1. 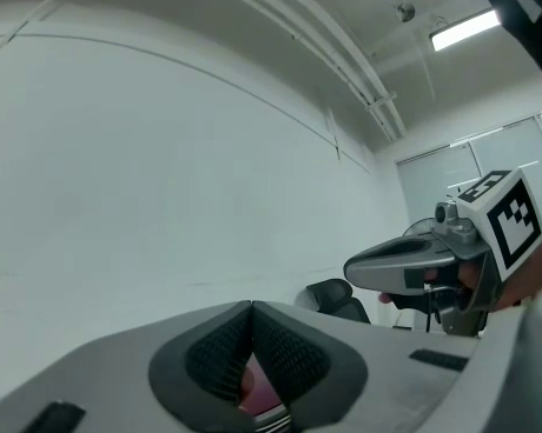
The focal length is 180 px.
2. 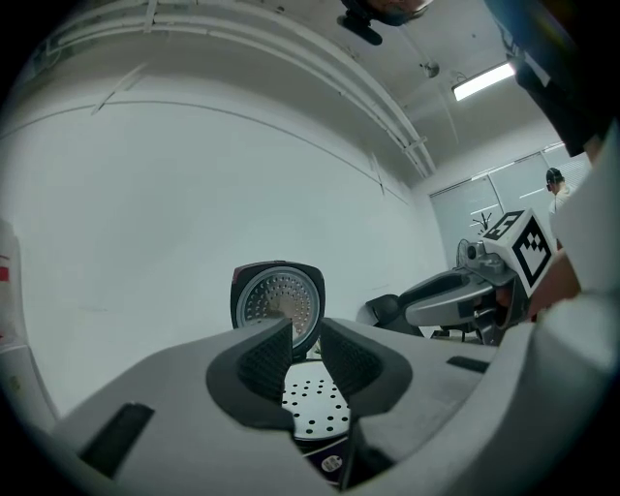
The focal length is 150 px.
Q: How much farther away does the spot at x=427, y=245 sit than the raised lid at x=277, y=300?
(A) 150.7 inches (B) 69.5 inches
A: B
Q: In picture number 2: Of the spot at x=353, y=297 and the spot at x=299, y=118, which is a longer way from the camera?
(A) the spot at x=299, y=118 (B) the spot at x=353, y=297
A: A
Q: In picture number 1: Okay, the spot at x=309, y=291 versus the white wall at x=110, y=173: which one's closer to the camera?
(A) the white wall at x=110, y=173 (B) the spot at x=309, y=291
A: A
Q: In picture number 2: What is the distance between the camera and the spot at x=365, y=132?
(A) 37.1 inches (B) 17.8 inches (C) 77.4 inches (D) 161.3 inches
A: C
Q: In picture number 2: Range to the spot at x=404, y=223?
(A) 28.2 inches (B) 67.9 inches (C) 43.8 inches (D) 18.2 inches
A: B
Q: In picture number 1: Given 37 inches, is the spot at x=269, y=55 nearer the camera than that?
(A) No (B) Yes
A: A
